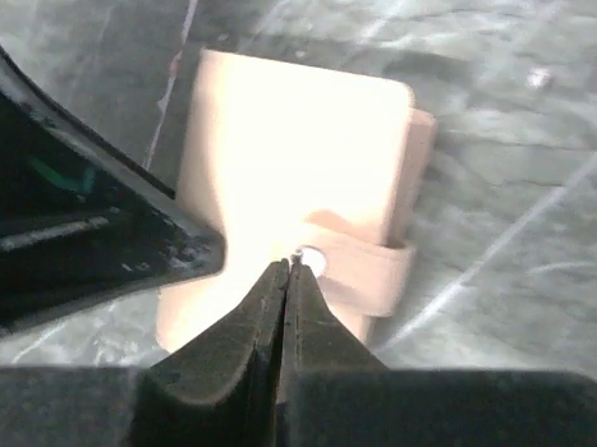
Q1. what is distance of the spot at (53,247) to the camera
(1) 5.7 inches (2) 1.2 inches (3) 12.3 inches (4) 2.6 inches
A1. (1) 5.7 inches

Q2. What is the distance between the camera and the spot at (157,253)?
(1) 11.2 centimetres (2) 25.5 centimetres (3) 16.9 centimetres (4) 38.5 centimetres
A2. (3) 16.9 centimetres

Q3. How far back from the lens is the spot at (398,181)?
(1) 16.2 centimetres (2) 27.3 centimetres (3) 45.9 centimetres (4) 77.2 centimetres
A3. (1) 16.2 centimetres

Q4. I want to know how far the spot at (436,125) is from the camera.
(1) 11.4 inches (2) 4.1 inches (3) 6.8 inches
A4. (3) 6.8 inches

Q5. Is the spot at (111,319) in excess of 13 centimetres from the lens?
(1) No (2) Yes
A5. (2) Yes

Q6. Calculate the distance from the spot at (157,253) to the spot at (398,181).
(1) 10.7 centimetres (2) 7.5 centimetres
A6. (2) 7.5 centimetres

